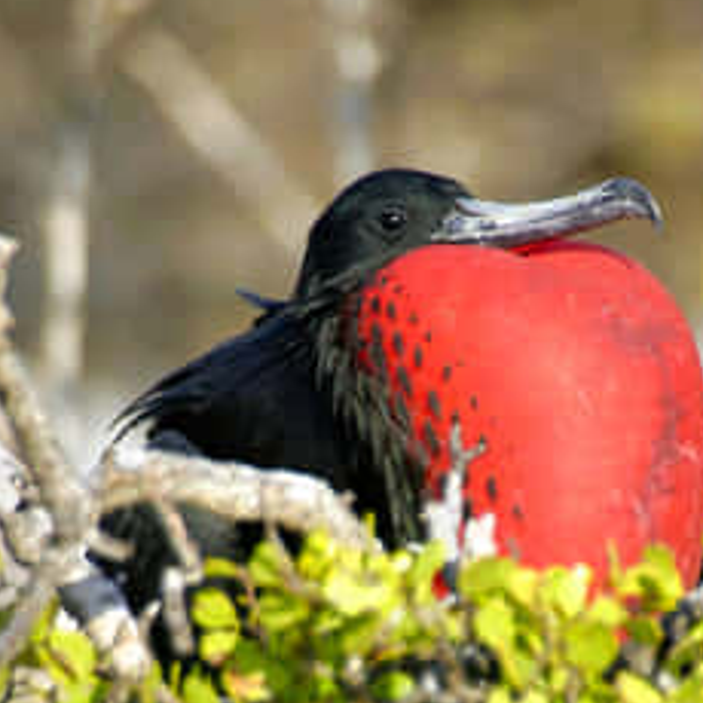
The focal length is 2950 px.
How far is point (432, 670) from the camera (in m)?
1.139
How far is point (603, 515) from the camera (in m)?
1.392
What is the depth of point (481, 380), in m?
1.429
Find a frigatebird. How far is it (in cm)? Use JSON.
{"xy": [450, 377], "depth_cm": 144.5}
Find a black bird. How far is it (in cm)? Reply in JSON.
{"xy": [334, 417], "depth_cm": 153.1}
